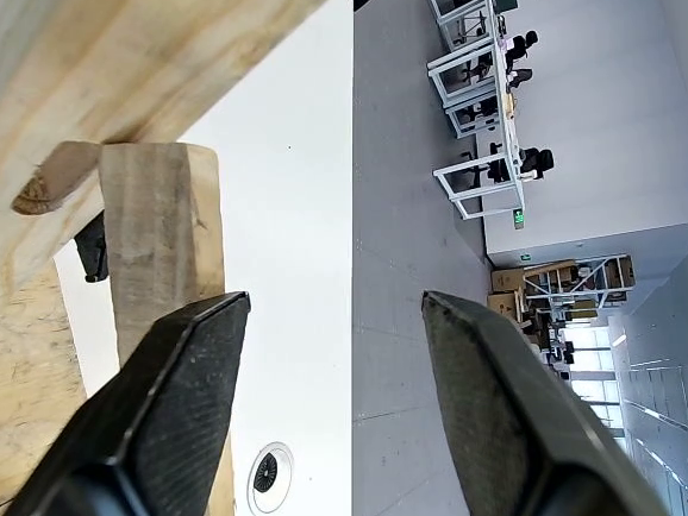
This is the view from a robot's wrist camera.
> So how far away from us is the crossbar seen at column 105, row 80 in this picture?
2.8 inches
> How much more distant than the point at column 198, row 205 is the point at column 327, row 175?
14.3 inches
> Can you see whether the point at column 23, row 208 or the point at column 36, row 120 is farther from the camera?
the point at column 23, row 208
